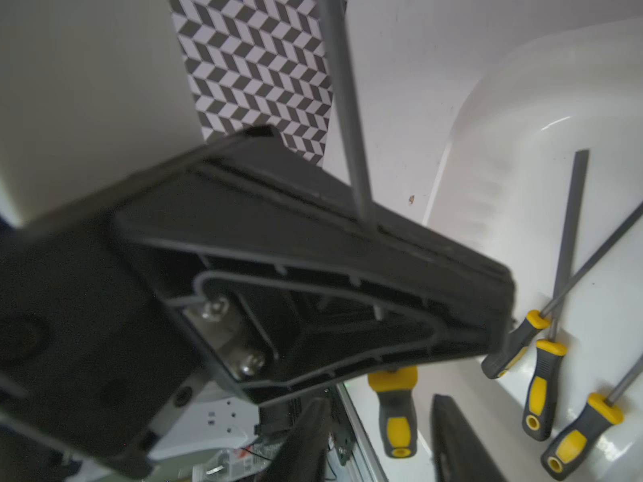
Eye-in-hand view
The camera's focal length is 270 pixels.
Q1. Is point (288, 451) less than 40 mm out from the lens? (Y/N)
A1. N

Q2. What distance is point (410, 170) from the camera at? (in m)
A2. 0.307 m

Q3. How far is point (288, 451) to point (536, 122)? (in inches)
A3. 8.9 in

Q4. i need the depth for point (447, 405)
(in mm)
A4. 76 mm

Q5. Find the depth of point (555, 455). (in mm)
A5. 150 mm

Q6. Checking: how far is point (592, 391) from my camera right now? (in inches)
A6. 5.5 in

